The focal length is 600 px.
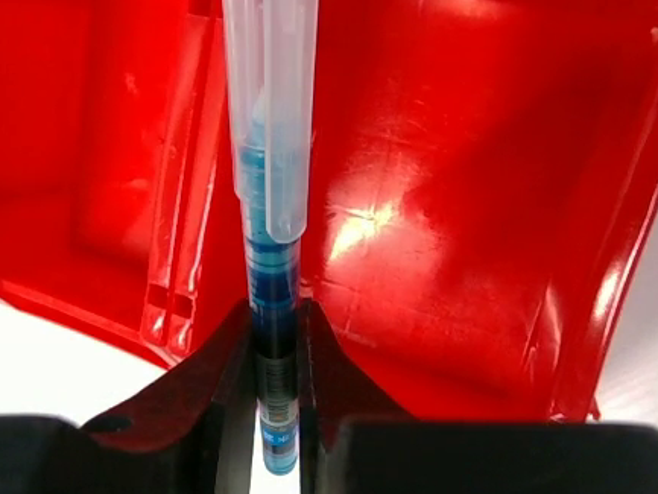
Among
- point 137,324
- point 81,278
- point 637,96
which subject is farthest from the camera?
point 81,278

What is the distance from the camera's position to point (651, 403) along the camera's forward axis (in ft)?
0.713

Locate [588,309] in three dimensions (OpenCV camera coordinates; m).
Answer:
(0.064, 0.015, 0.151)

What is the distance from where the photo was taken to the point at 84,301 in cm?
24.6

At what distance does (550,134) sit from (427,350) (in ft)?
0.306

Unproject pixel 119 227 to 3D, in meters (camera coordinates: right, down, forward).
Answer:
(-0.099, -0.009, 0.276)

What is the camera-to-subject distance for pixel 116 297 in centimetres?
25.2

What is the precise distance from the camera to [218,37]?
0.521ft

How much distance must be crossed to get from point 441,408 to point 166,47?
183 millimetres

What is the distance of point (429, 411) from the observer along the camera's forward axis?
21.5cm

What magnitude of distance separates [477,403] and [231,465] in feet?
0.500

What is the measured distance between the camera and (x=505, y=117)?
0.212 meters

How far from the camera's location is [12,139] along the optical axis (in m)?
0.236

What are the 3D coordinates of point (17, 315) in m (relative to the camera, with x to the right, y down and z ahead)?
(-0.167, 0.037, 0.311)

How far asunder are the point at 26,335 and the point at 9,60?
15.3cm

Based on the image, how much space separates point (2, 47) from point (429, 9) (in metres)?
0.161

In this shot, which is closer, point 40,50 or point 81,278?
point 40,50

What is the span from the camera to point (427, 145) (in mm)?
223

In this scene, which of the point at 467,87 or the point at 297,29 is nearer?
the point at 297,29

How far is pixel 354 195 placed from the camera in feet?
0.773

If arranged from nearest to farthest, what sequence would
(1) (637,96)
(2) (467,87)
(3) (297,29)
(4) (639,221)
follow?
(3) (297,29), (4) (639,221), (1) (637,96), (2) (467,87)

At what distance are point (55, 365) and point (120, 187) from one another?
10.9cm

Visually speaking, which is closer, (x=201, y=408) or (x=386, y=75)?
(x=201, y=408)
